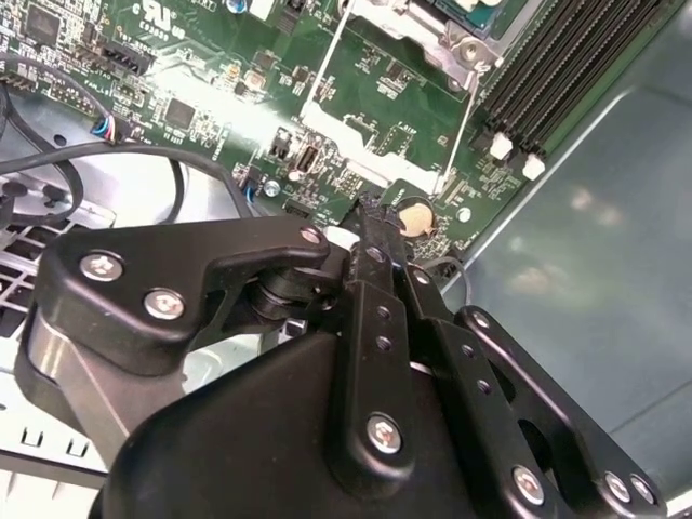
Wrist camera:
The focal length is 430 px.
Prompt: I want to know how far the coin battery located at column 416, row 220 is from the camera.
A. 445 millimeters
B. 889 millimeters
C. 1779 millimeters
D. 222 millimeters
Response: D. 222 millimeters

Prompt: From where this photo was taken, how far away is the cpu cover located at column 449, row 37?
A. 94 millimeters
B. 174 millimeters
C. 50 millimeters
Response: B. 174 millimeters

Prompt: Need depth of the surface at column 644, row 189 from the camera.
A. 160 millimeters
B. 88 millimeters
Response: A. 160 millimeters

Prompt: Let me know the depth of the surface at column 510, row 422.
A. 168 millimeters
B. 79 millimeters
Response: B. 79 millimeters

